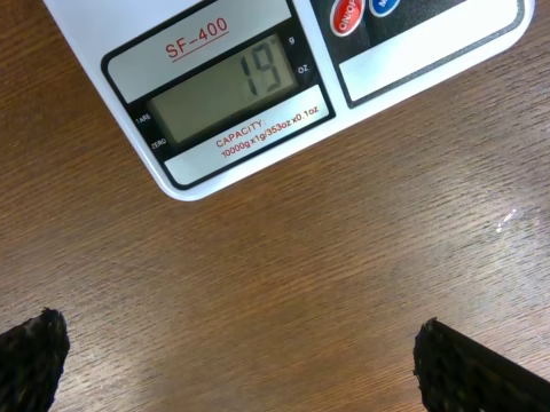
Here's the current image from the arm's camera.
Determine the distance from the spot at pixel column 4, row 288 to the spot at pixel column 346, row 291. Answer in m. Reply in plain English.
Taking depth into account, the spot at pixel column 4, row 288 and the spot at pixel column 346, row 291 are 0.167 m apart.
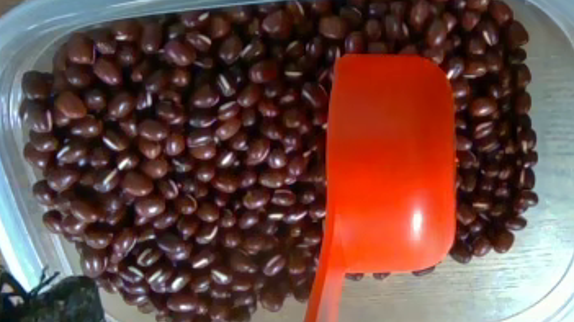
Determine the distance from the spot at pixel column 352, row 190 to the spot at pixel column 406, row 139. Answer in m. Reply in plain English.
Taking depth into account, the spot at pixel column 352, row 190 and the spot at pixel column 406, row 139 are 0.017 m apart.
